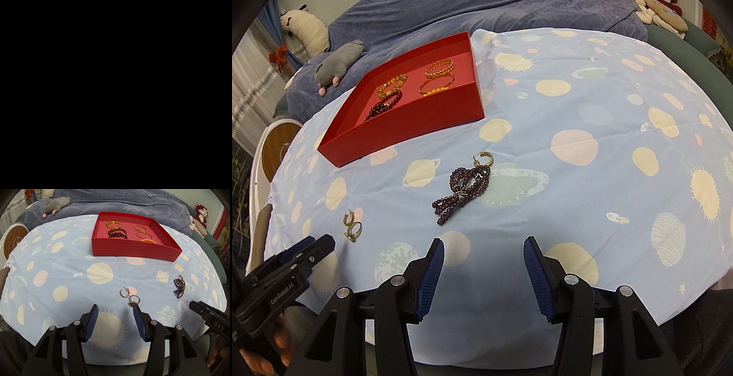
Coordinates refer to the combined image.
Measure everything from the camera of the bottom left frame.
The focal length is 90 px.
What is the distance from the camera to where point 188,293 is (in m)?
0.174

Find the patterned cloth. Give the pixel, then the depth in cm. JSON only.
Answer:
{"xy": [57, 269], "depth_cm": 16.9}

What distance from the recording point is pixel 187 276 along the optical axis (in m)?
0.205

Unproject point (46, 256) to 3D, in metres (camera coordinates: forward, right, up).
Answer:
(0.188, -0.196, 0.075)

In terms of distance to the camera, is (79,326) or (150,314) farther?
(150,314)

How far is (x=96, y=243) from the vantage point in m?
0.166

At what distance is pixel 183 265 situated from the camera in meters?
0.229

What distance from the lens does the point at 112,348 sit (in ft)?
0.355

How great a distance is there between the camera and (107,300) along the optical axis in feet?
0.489

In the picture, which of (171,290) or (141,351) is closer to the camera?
(141,351)

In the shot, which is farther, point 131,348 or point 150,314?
point 150,314

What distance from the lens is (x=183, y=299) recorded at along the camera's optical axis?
16.4cm

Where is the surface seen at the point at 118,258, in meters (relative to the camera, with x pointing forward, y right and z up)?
(0.200, 0.008, 0.055)

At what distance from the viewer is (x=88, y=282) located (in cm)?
16.1

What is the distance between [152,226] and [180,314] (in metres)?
0.360

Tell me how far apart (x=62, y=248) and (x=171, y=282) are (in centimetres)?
30.1

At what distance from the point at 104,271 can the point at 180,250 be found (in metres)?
0.212

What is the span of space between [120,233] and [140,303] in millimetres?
213

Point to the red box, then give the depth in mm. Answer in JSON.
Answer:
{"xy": [133, 252], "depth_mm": 195}
